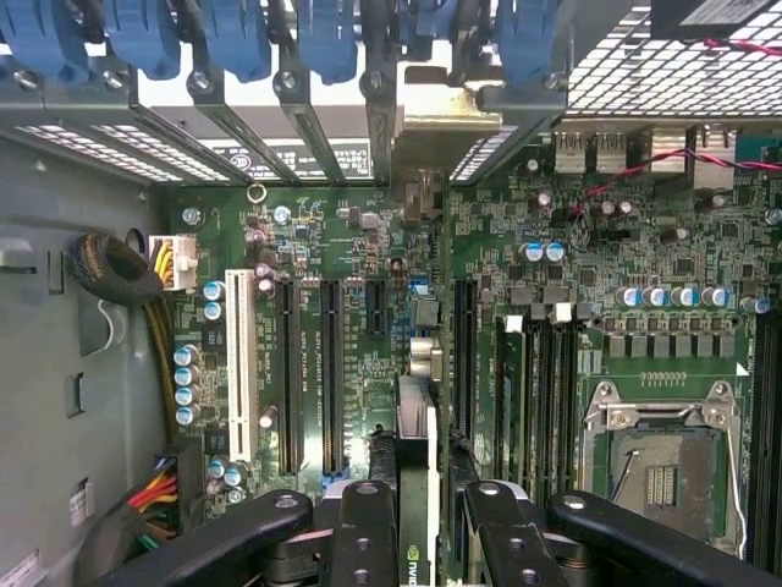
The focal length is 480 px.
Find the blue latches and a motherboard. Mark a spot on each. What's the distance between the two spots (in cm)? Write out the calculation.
Blue latches: at (232, 37), depth ≈ 9.7 cm
Motherboard: at (367, 243), depth ≈ 22.2 cm
Gap across the image ≈ 3.5 cm
Depth gap = 22.2 − 9.7 = 12.5 cm
Total distance = √(gap across the image² + depth gap²) = √(3.5² + 12.5²) = 13.0 cm
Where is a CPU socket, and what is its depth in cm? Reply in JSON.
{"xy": [666, 471], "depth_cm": 22.8}
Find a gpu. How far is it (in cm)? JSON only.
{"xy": [414, 446], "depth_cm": 13.9}
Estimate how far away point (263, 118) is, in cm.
12.7
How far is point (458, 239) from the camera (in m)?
0.222
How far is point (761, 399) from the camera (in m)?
0.226
